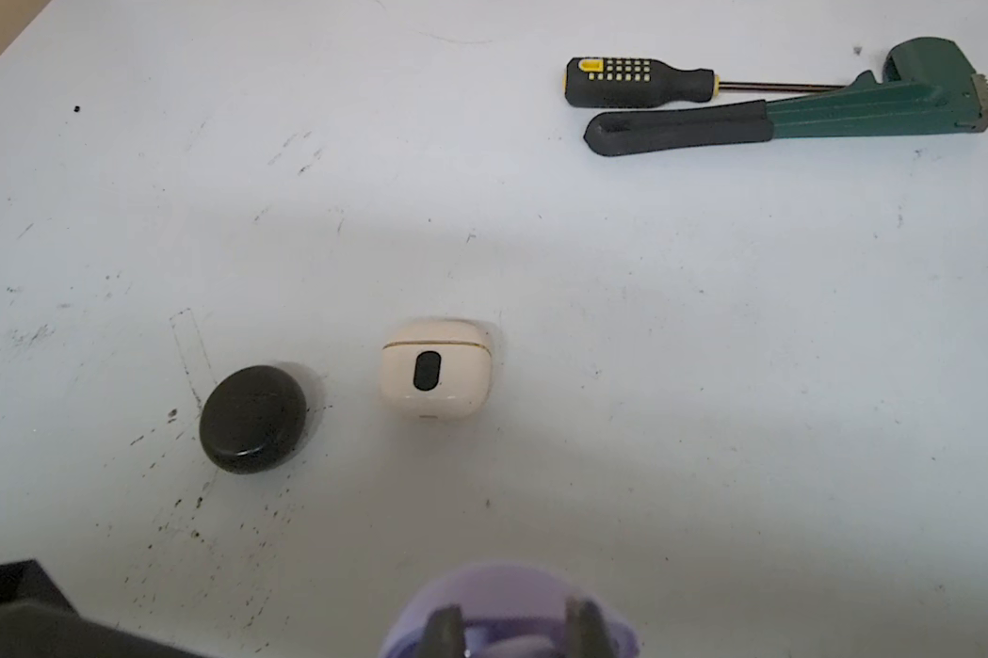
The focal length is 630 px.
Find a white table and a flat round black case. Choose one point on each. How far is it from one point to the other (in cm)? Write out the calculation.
White table: at (857, 420), depth ≈ 28.4 cm
Flat round black case: at (254, 432), depth ≈ 29.3 cm
Gap in the image plane ≈ 27.3 cm
Depth gap = 29.3 − 28.4 = 0.9 cm
Distance = √(gap in the image plane² + depth gap²) = √(27.3² + 0.9²) = 27.3 cm
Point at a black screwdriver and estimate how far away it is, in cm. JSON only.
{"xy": [636, 81], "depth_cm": 38.3}
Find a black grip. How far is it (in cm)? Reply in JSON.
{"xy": [697, 129], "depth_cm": 37.2}
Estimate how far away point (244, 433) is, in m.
0.293
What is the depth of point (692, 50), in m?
0.430
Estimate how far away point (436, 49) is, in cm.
46.3
